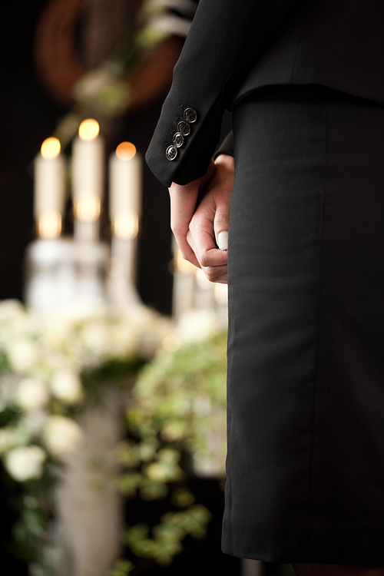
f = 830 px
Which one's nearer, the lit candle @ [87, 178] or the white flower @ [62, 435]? Closer: the white flower
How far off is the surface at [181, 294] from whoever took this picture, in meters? Estimated at 1.95 m.
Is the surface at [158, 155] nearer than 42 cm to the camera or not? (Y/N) N
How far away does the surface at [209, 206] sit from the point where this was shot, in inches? Its depth is about 32 in.
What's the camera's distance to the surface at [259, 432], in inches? The surface at [259, 432] sits about 28 in away.
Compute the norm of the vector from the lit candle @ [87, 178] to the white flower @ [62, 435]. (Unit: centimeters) I get 66 cm.
